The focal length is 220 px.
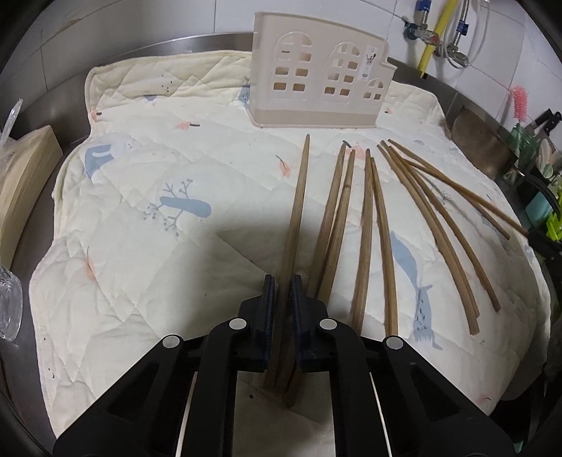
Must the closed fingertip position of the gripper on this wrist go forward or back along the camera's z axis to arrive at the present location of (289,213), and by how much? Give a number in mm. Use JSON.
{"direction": "forward", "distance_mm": 34}

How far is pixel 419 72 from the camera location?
0.327 m

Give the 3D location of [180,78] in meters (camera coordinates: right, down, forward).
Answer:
(-0.146, -0.211, 0.227)

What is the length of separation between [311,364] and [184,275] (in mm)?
95

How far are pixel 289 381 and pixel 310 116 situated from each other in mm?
268

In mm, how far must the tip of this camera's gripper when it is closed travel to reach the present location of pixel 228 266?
36

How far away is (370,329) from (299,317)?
2.51 inches

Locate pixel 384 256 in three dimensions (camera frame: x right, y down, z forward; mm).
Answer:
(76, 22, 148)

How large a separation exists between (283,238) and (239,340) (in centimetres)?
8.7

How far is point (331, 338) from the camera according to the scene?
2.82 inches

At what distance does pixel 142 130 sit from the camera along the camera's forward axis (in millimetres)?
212

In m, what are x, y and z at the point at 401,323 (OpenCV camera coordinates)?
(0.080, 0.065, 0.119)

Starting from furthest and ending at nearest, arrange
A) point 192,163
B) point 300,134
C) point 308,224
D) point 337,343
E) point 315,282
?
point 300,134
point 192,163
point 308,224
point 315,282
point 337,343

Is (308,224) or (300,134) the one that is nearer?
(308,224)

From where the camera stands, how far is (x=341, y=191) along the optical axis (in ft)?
0.611

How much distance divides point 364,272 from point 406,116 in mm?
401

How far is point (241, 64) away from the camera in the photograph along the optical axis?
24.4 cm

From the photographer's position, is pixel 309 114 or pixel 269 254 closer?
pixel 269 254

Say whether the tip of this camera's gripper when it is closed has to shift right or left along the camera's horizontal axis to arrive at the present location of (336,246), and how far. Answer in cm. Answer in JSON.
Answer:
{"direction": "right", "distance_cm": 3.8}

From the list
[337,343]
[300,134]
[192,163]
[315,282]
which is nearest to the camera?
[337,343]

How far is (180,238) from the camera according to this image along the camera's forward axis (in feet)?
0.459

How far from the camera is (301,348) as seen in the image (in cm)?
6.9

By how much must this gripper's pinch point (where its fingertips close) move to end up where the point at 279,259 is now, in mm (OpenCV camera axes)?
(-2, -13, 10)

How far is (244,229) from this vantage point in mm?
151

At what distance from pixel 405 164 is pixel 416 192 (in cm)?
5.3

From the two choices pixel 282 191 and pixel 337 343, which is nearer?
pixel 337 343

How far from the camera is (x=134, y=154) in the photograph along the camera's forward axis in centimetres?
18.6
